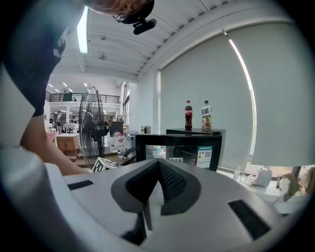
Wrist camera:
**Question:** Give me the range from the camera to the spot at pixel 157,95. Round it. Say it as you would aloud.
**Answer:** one hundred eighty-nine centimetres

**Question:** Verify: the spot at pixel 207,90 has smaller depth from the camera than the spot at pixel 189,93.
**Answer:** yes

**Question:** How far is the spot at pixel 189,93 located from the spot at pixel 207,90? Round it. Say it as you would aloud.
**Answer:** thirty-two centimetres

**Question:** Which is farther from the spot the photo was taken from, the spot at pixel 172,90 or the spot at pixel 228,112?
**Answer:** the spot at pixel 172,90

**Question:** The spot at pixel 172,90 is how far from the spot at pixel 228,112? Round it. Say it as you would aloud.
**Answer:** one hundred sixteen centimetres

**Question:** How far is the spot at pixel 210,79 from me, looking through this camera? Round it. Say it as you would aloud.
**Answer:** ninety-two centimetres

